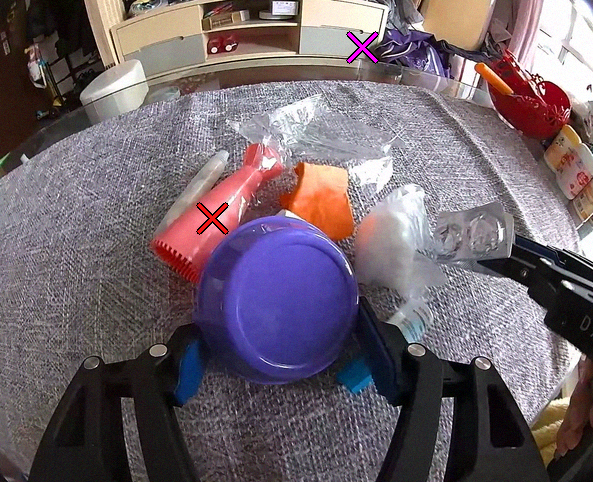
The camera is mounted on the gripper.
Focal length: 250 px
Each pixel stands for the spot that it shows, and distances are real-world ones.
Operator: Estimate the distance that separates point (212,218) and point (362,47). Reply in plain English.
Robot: That's roughly 1.498 m.
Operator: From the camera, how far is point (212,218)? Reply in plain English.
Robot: Depth: 0.114 m.
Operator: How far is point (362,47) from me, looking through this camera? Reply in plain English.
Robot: Looks like 1.046 m.
